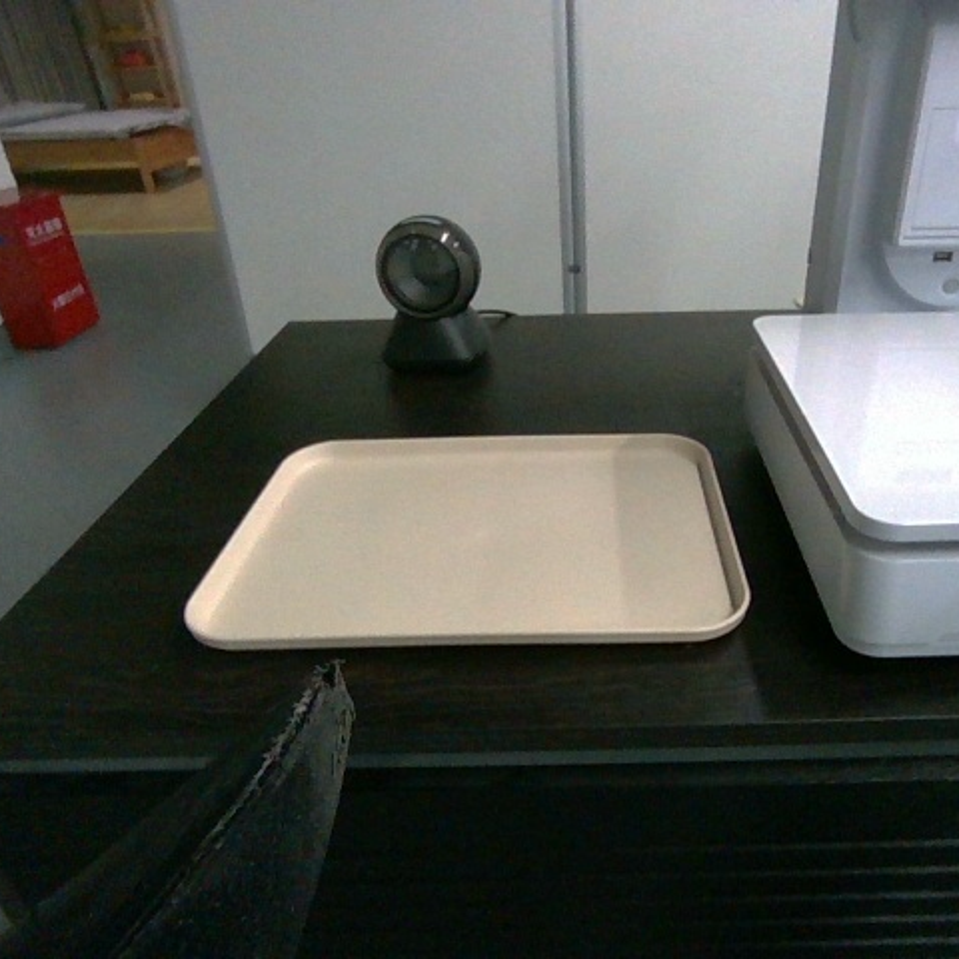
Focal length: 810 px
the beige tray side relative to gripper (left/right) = Left.
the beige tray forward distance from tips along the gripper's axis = 0.337 m.
